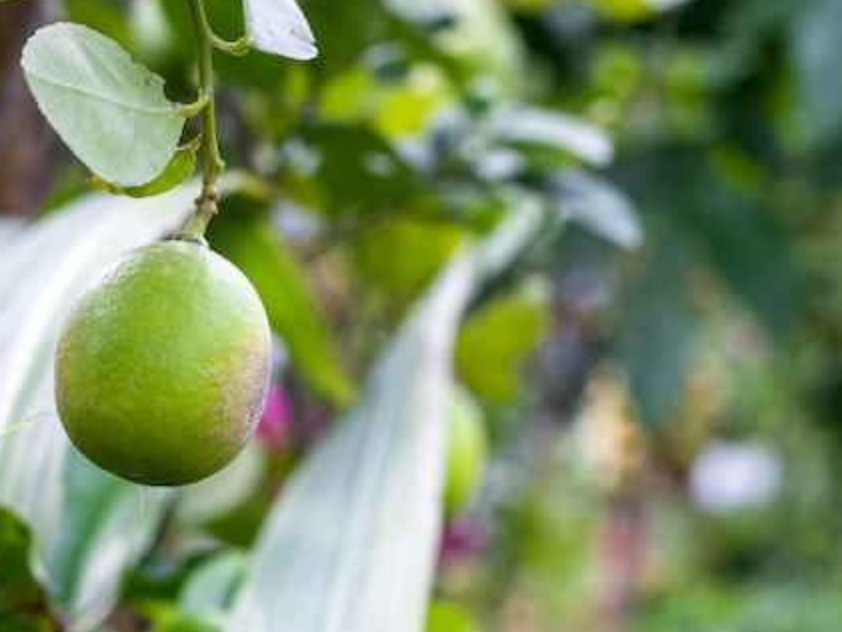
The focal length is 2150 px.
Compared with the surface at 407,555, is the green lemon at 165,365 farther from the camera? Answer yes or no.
no
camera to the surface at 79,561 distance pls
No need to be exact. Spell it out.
thirty-one inches
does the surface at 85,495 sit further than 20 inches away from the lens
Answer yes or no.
yes
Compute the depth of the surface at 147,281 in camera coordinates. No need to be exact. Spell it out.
twenty-one inches
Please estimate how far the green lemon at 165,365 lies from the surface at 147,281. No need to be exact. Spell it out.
one inch
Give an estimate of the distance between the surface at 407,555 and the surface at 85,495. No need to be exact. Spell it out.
five inches
